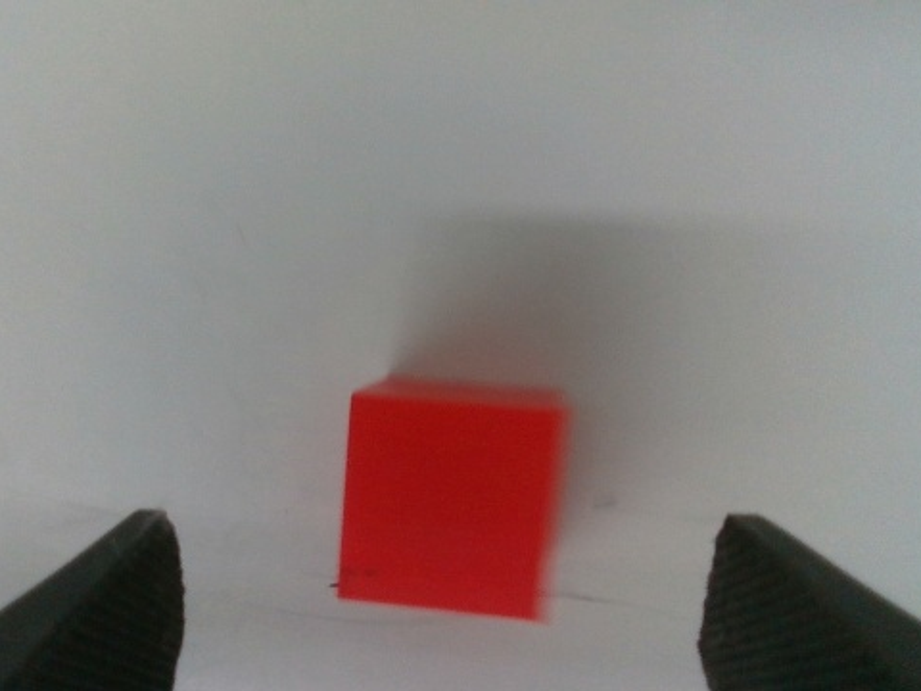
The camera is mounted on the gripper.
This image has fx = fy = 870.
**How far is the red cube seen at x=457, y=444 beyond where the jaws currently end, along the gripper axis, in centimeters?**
7.8 cm

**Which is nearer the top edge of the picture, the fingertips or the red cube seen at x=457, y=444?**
the red cube seen at x=457, y=444

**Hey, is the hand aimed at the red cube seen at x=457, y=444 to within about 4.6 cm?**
yes

